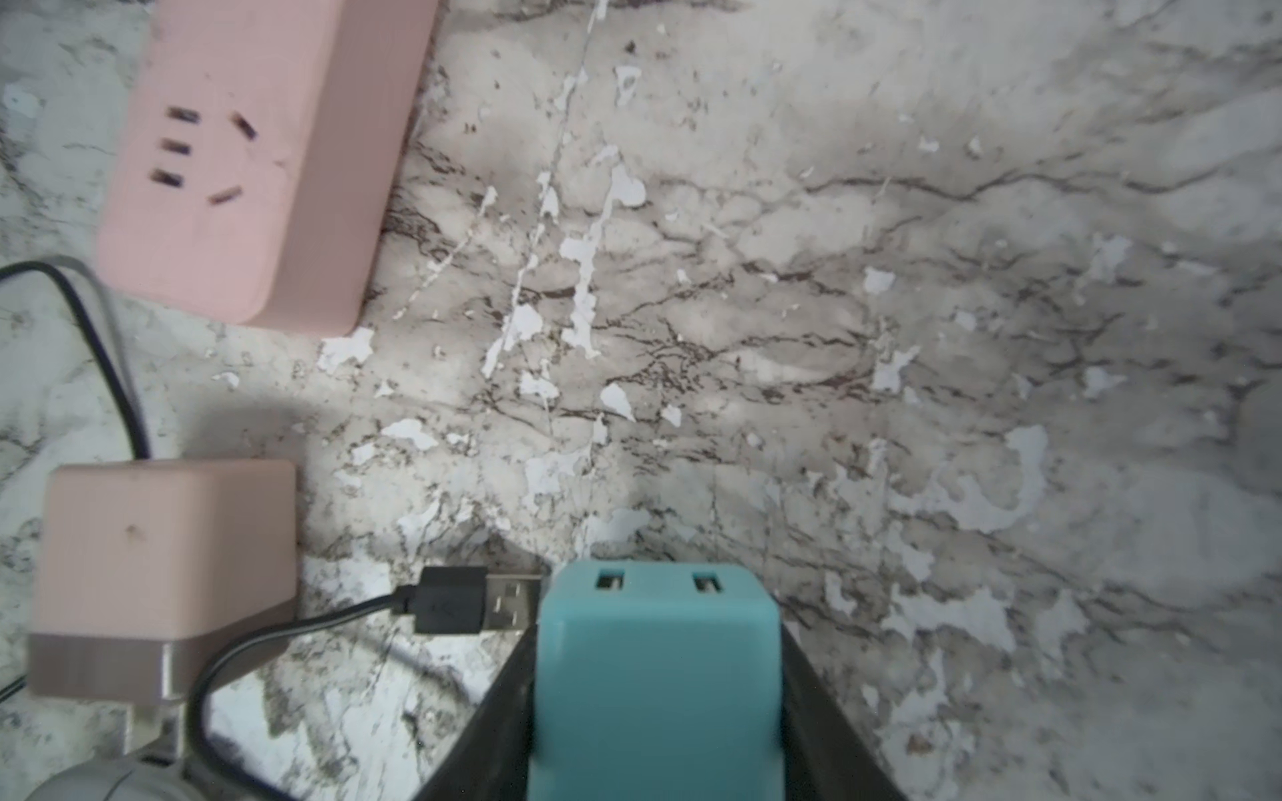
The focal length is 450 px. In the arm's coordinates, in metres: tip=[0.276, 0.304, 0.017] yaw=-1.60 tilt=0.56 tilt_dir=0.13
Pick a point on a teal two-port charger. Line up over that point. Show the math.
Teal two-port charger: pixel (655, 707)
Where the gripper would land: (647, 653)
Offset right in the picture ~ 0.004 m
Offset up in the picture ~ 0.003 m
Picture right, in the arm's axes = (cos(yaw), sin(yaw)) = (cos(-1.60), sin(-1.60)) = (-0.029, -1.000)
Picture up, in the arm's axes = (-sin(yaw), cos(yaw)) = (1.000, -0.029)
Move = offset right * picture right + offset up * picture up = 0.004 * (-0.029, -1.000) + 0.003 * (1.000, -0.029) = (0.003, -0.004) m
Goal = tip + move = (0.276, 0.304) + (0.003, -0.004) = (0.279, 0.300) m
Distance to move = sqrt(0.003**2 + (-0.004)**2) = 0.005 m
Lined up before the move (within 0.02 m)? 0.005 < 0.02, so yes
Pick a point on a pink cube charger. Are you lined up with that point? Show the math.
Pink cube charger: pixel (167, 575)
Where the gripper would land: (647, 653)
Offset right in the picture ~ -0.096 m
Offset up in the picture ~ 0.016 m
Picture right, in the arm's axes = (cos(yaw), sin(yaw)) = (cos(-1.60), sin(-1.60)) = (-0.029, -1.000)
Picture up, in the arm's axes = (-sin(yaw), cos(yaw)) = (1.000, -0.029)
Move = offset right * picture right + offset up * picture up = -0.096 * (-0.029, -1.000) + 0.016 * (1.000, -0.029) = (0.019, 0.096) m
Goal = tip + move = (0.276, 0.304) + (0.019, 0.096) = (0.295, 0.400) m
Distance to move = sqrt(0.019**2 + 0.096**2) = 0.098 m
Lined up (within 0.02 m)? 0.098 >= 0.02, so no
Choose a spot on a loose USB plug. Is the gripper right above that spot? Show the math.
Loose USB plug: pixel (477, 599)
Where the gripper would land: (647, 653)
Offset right in the picture ~ -0.038 m
Offset up in the picture ~ 0.009 m
Picture right, in the arm's axes = (cos(yaw), sin(yaw)) = (cos(-1.60), sin(-1.60)) = (-0.029, -1.000)
Picture up, in the arm's axes = (-sin(yaw), cos(yaw)) = (1.000, -0.029)
Move = offset right * picture right + offset up * picture up = -0.038 * (-0.029, -1.000) + 0.009 * (1.000, -0.029) = (0.010, 0.038) m
Goal = tip + move = (0.276, 0.304) + (0.010, 0.038) = (0.286, 0.342) m
Distance to move = sqrt(0.010**2 + 0.038**2) = 0.039 m
Lined up (within 0.02 m)? 0.039 >= 0.02, so no
